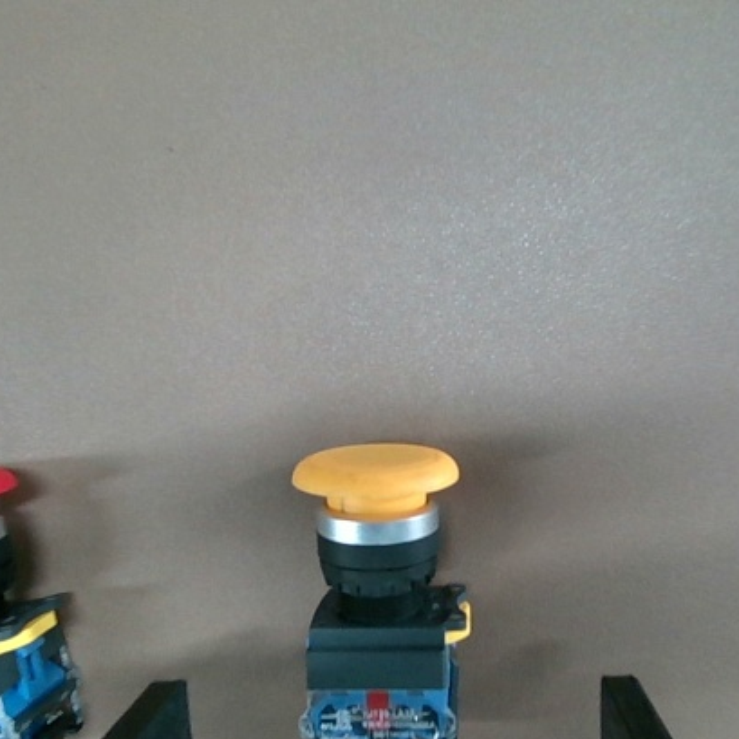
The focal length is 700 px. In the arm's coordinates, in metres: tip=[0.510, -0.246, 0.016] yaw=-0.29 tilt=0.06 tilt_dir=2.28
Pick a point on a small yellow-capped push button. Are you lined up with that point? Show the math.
Small yellow-capped push button: pixel (378, 479)
Where the gripper would land: (395, 691)
Offset right in the image ~ -0.002 m
Offset up in the image ~ 0.051 m
Image right, in the arm's axes = (cos(yaw), sin(yaw)) = (cos(-0.29), sin(-0.29)) = (0.958, -0.286)
Image up, in the arm's axes = (-sin(yaw), cos(yaw)) = (0.286, 0.958)
Move = offset right * image right + offset up * image up = -0.002 * (0.958, -0.286) + 0.051 * (0.286, 0.958) = (0.013, 0.049) m
Goal = tip + move = (0.510, -0.246) + (0.013, 0.049) = (0.523, -0.197) m
Distance to move = sqrt(0.013**2 + 0.049**2) = 0.051 m
Lined up (within 0.02 m)? 0.051 >= 0.02, so no
